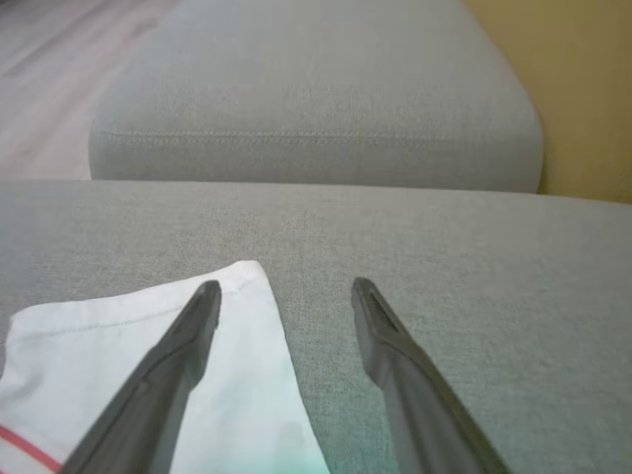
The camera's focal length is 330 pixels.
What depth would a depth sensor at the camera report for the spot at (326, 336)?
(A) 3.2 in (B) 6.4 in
B
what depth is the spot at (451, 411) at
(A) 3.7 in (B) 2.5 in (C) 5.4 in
B
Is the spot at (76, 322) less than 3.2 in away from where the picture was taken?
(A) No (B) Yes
A
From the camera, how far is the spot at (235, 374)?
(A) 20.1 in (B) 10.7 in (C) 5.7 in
C
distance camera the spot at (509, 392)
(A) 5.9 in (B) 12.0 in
A
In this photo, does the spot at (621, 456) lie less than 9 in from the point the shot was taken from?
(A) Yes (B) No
A
